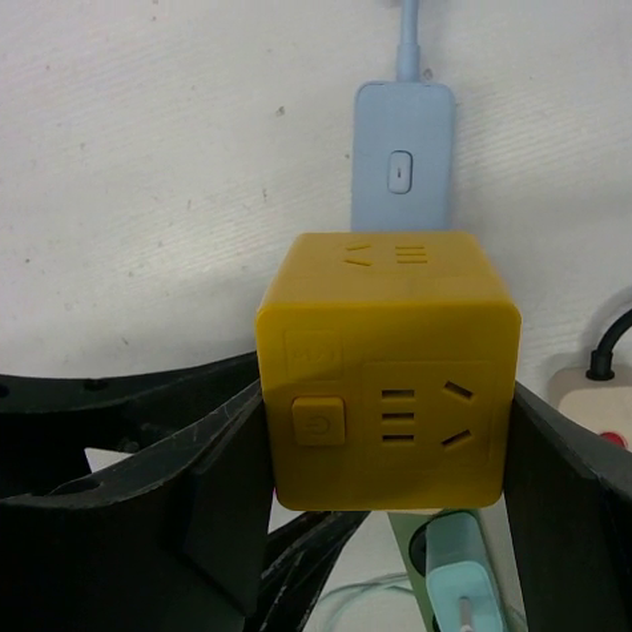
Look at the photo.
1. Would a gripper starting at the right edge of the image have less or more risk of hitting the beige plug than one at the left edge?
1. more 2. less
1. more
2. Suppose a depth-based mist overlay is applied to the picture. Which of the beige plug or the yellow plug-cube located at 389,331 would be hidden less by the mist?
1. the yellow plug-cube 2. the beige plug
1. the yellow plug-cube
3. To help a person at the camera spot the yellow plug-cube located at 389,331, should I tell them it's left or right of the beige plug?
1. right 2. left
2. left
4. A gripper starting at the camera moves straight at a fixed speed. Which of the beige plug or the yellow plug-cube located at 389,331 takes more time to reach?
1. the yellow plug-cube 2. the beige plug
2. the beige plug
